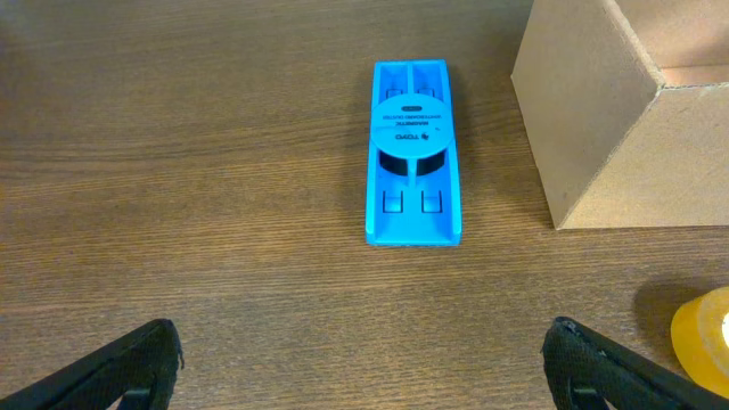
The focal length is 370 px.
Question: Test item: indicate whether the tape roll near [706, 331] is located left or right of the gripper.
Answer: right

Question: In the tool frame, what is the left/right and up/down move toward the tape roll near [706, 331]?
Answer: right 14.8 cm, down 4.7 cm

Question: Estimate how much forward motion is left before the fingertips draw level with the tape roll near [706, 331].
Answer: around 4.8 cm

